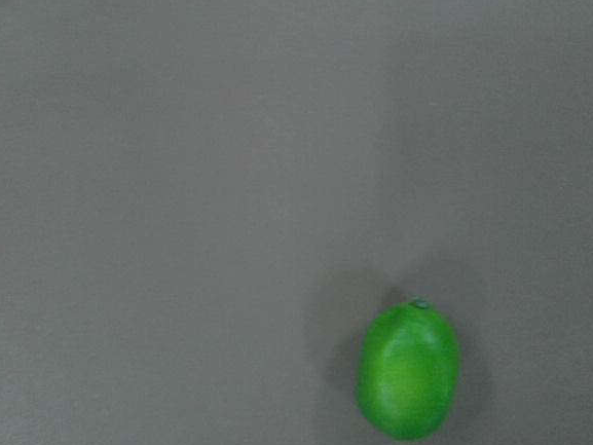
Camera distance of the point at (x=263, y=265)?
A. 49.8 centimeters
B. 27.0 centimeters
B
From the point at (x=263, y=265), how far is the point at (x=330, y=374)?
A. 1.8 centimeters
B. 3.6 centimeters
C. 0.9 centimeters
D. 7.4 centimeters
D
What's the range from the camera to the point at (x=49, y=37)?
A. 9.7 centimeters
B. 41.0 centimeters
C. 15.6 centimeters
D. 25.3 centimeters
D
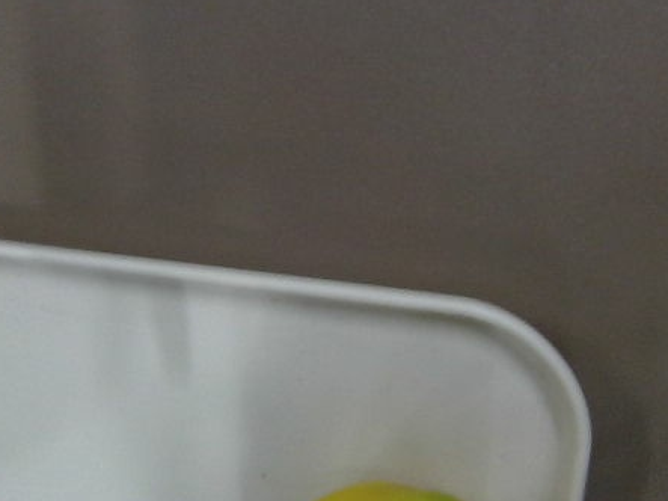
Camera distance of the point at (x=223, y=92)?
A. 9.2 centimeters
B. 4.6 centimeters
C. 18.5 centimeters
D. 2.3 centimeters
C
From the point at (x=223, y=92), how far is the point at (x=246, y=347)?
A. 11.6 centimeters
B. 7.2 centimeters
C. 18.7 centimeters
B
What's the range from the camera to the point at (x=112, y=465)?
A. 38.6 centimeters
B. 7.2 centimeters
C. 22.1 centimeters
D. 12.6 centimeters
C
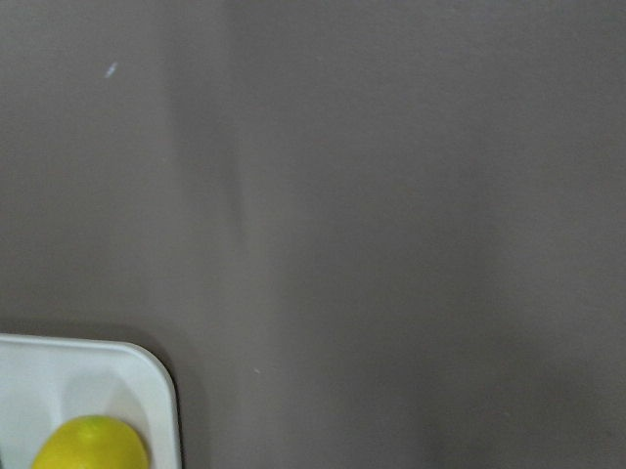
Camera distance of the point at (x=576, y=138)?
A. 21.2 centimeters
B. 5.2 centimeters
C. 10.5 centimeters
A
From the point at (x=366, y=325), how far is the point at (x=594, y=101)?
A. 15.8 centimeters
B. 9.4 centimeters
A
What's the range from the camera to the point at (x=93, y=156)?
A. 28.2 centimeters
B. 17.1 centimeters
A
